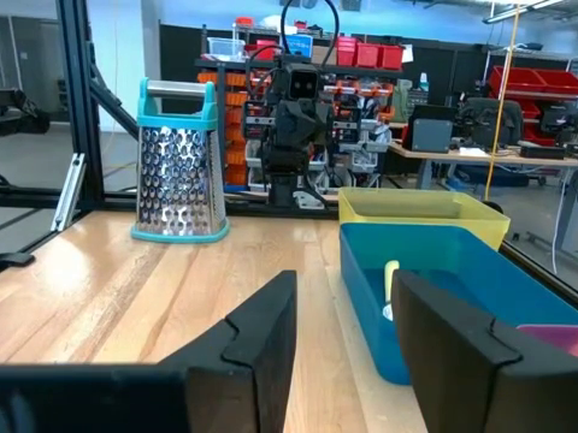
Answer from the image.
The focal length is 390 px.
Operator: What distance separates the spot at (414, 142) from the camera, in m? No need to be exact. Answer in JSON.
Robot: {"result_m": 2.29}
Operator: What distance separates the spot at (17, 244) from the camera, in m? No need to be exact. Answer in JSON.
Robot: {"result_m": 0.64}
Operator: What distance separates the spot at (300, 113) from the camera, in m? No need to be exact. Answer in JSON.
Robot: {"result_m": 0.54}
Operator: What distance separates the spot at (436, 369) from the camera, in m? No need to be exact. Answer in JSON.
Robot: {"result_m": 0.08}
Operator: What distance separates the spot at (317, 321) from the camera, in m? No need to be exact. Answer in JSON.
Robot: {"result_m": 0.43}
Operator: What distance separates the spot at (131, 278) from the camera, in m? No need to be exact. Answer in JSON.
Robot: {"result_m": 0.50}
